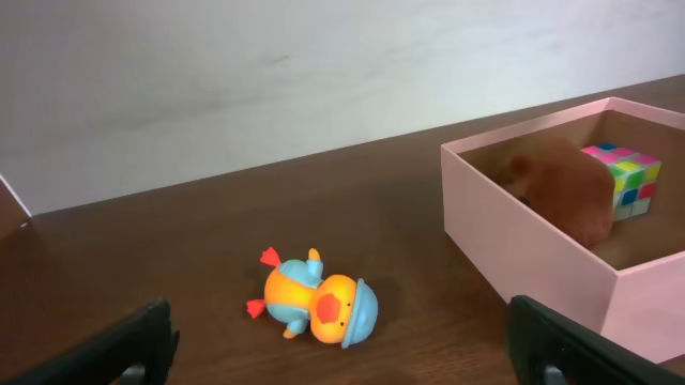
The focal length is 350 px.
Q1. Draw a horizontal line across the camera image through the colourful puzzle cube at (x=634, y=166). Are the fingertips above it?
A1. No.

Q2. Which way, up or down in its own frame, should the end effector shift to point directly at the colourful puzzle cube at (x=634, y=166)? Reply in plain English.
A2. In the gripper's frame, pointing straight at the colourful puzzle cube at (x=634, y=166) requires the gripper to move down.

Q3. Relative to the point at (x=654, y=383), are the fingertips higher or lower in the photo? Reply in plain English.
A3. In the photo, the fingertips appear higher than the point at (x=654, y=383).

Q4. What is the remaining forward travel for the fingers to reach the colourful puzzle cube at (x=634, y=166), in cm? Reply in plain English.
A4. For the fingertips to be even with the colourful puzzle cube at (x=634, y=166), the arm must advance 21.8cm.

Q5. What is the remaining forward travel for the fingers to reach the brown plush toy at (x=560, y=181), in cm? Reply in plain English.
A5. For the fingertips to be even with the brown plush toy at (x=560, y=181), the arm must advance 18.6cm.

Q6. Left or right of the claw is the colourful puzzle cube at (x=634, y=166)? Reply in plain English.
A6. With the gripper as reference, the colourful puzzle cube at (x=634, y=166) sits to the right.

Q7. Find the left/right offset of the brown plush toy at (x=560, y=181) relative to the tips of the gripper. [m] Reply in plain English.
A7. The lateral offset of the brown plush toy at (x=560, y=181) from the gripper fingertips is 0.176m right.

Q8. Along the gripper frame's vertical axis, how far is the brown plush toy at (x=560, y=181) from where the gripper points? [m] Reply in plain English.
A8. The TCP, moving up or down in the gripper's frame to center on the brown plush toy at (x=560, y=181), needs to go 0.042m down.

